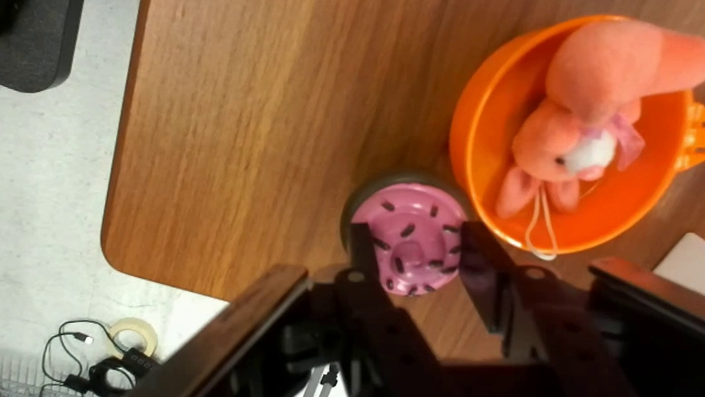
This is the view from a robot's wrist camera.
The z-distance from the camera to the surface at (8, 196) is 96.1 cm.
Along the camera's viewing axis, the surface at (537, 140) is 17.3 cm out.
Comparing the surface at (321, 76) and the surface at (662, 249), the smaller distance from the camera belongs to the surface at (321, 76).
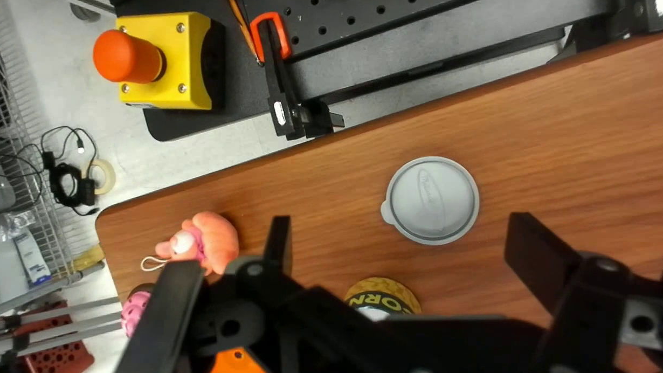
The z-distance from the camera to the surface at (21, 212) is 118.2 cm.
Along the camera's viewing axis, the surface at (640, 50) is 24.3 cm out.
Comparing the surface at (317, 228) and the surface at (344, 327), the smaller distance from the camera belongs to the surface at (344, 327).
